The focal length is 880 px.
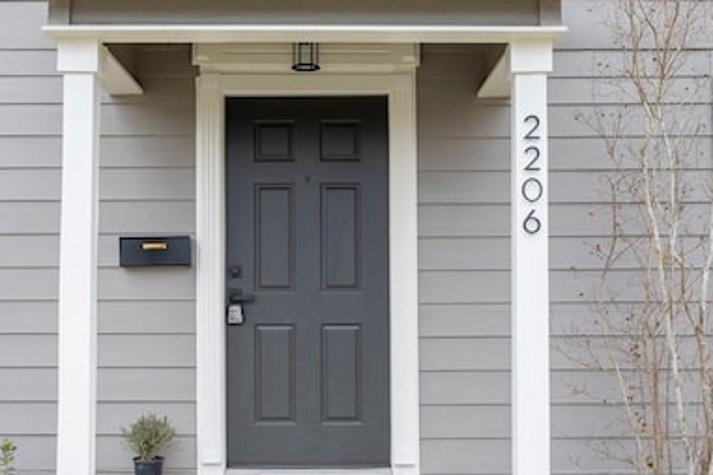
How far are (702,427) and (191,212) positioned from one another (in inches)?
105

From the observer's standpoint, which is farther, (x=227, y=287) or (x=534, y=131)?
(x=227, y=287)

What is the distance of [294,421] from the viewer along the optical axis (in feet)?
14.4

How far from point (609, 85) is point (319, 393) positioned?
82.9 inches

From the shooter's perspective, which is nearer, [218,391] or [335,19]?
[335,19]

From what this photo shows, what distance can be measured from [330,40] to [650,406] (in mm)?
2291

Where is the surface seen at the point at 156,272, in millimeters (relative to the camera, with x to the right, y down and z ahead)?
(-1006, 174, 4382)

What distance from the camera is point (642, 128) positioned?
14.5 feet

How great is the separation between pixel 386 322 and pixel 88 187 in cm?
167

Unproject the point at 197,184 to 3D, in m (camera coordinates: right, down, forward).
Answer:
(-0.80, -0.27, 4.40)

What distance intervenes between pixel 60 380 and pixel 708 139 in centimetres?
323

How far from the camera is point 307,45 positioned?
4325 millimetres

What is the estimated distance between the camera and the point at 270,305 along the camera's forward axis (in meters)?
4.43

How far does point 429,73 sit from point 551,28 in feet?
3.48

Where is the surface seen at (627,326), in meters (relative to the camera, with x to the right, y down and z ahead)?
(1.32, 0.44, 4.35)

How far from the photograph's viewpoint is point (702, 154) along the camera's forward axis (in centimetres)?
442

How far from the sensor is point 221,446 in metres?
4.31

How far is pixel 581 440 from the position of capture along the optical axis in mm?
4343

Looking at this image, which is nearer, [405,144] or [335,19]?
[335,19]

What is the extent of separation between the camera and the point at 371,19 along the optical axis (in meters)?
3.54

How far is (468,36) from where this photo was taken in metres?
3.55
